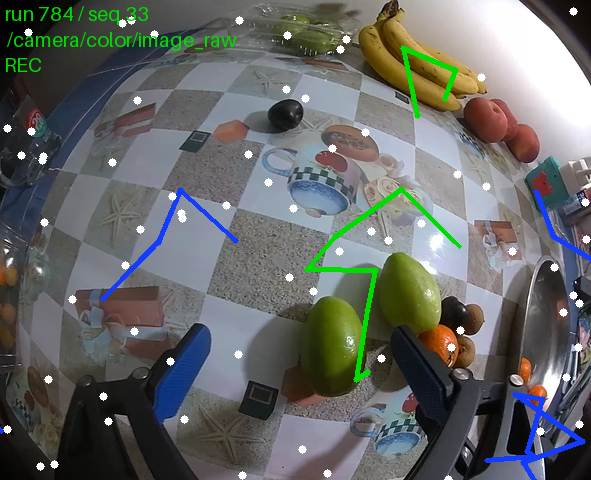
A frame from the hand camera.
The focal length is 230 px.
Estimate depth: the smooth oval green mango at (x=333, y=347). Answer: 0.106 m
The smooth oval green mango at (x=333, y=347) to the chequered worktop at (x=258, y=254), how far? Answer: 0.076 m
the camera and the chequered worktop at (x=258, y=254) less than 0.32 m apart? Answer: yes
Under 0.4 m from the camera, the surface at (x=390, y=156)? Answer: yes
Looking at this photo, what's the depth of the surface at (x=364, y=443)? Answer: 0.120 m
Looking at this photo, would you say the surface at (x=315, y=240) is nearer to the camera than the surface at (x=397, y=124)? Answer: yes
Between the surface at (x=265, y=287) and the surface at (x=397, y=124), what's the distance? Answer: 0.212 m
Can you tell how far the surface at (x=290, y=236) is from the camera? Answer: 0.152 m
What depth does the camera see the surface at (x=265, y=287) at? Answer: 0.142 m
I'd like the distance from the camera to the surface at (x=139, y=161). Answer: 0.151 m
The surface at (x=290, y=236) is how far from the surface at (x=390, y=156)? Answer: 0.123 m
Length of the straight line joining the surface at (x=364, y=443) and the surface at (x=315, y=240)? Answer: 0.155 m
